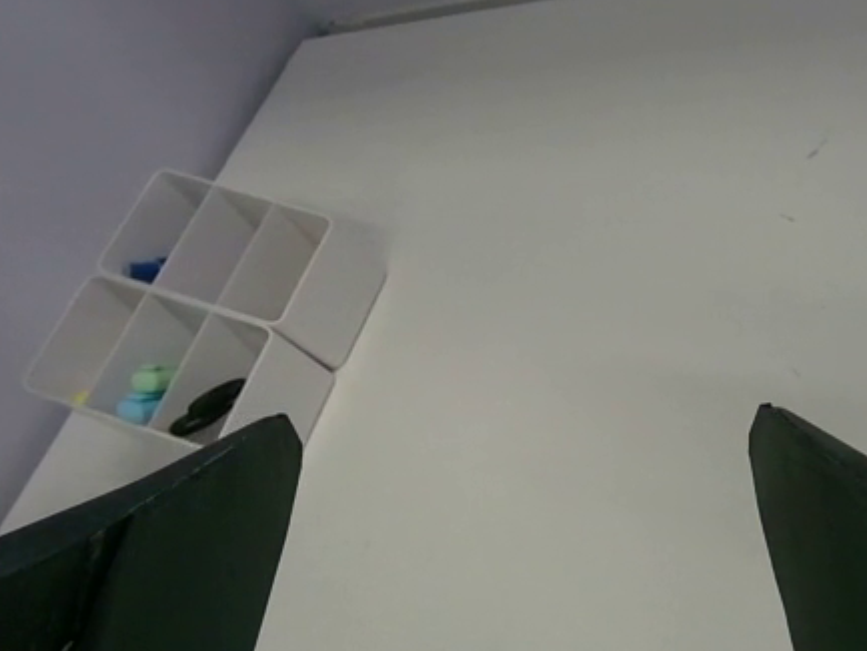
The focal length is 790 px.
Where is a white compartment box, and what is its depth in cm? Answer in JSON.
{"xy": [291, 269], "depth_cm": 61.1}
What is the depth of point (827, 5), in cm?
56.0
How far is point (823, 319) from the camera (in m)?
0.44
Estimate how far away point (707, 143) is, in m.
0.55
